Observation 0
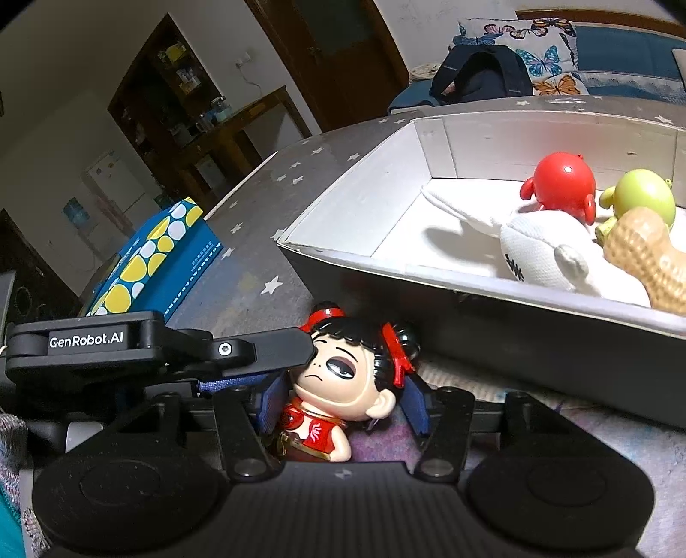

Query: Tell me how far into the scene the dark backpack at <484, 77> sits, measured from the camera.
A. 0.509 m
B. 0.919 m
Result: B. 0.919 m
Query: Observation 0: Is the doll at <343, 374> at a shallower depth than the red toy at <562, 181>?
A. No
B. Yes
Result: B. Yes
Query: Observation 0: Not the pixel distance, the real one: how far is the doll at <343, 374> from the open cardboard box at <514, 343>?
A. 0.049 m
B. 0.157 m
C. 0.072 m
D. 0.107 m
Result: C. 0.072 m
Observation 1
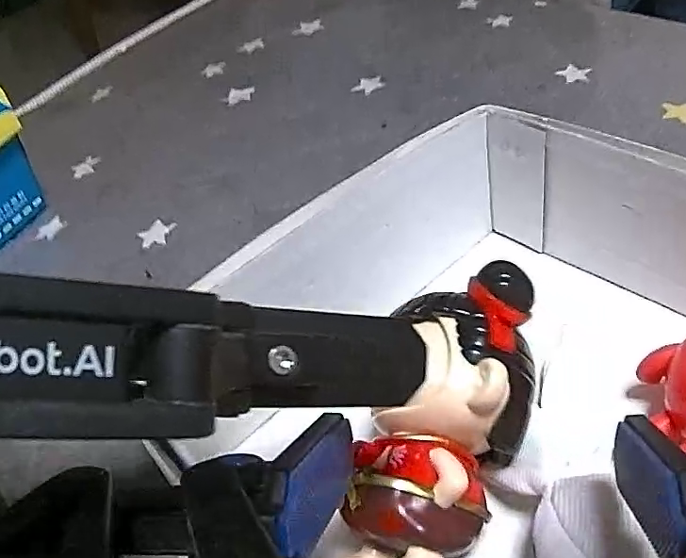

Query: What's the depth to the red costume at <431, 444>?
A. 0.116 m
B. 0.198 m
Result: B. 0.198 m
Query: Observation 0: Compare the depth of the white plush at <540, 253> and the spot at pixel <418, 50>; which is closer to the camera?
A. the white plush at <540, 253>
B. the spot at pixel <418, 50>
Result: A. the white plush at <540, 253>
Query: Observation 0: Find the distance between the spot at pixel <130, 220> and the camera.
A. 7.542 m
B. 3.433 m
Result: B. 3.433 m
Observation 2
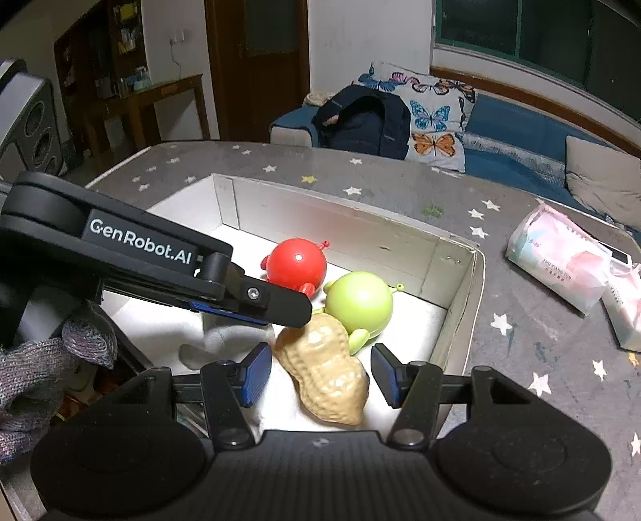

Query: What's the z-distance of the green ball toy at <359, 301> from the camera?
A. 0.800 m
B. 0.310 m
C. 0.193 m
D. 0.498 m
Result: C. 0.193 m
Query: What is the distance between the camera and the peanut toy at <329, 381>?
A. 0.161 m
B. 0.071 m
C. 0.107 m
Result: A. 0.161 m
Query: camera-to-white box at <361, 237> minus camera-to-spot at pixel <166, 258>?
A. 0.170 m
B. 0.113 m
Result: A. 0.170 m
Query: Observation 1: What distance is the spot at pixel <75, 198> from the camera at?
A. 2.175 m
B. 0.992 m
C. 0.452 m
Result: C. 0.452 m
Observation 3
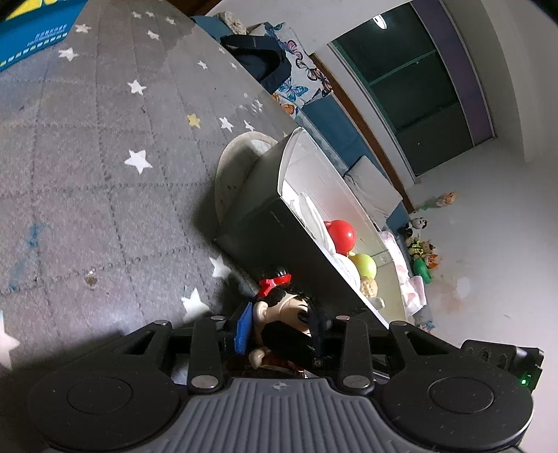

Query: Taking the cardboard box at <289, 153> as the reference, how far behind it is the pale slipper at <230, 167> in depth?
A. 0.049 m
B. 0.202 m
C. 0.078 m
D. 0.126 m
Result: A. 0.049 m
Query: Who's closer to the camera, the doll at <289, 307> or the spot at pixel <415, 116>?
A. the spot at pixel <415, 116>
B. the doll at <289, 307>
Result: B. the doll at <289, 307>
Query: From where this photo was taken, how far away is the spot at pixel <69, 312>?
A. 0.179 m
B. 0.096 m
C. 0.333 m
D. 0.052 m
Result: B. 0.096 m
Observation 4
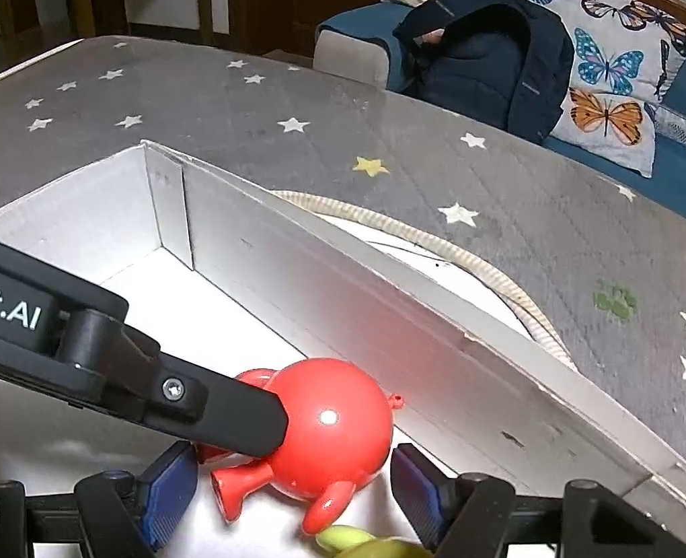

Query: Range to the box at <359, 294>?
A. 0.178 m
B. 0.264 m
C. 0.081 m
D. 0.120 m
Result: A. 0.178 m
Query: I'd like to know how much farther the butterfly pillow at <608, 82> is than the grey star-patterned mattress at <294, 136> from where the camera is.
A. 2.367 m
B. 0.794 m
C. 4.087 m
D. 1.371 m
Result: B. 0.794 m
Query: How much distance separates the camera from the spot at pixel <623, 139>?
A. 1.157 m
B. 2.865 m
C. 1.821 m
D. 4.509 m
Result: A. 1.157 m
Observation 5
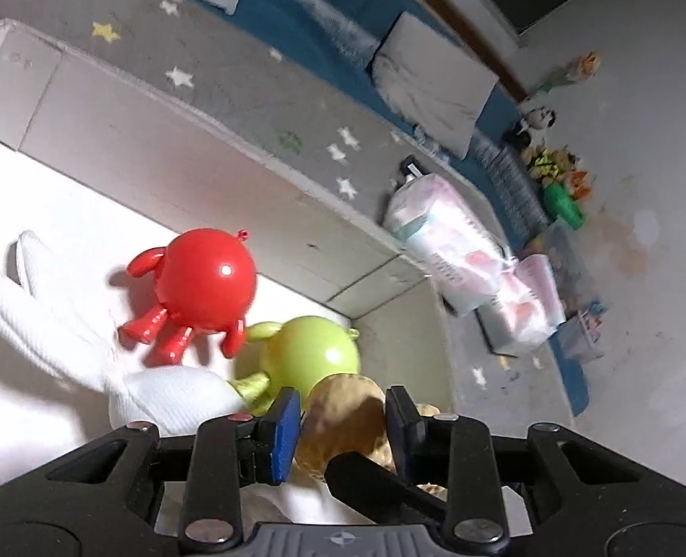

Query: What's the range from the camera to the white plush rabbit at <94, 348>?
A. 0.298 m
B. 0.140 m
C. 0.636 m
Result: B. 0.140 m
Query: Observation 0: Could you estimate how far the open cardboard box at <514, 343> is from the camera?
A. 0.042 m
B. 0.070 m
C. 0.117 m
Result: C. 0.117 m
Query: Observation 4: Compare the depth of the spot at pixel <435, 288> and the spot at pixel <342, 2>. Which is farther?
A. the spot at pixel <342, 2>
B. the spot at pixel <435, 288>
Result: A. the spot at pixel <342, 2>
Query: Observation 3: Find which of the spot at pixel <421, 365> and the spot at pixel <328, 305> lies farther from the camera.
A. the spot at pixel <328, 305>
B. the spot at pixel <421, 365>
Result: A. the spot at pixel <328, 305>
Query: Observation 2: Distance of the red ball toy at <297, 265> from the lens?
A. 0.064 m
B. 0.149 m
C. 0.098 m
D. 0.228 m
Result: D. 0.228 m
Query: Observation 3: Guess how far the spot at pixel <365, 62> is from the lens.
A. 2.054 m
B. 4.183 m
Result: A. 2.054 m
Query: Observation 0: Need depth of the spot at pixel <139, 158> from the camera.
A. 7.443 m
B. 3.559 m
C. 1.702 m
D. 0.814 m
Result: B. 3.559 m
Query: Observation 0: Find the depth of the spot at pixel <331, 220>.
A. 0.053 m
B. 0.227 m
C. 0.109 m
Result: B. 0.227 m
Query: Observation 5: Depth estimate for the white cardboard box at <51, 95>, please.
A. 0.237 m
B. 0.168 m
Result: B. 0.168 m
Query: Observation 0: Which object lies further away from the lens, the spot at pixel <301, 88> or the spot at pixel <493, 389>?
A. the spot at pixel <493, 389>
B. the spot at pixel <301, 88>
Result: B. the spot at pixel <301, 88>
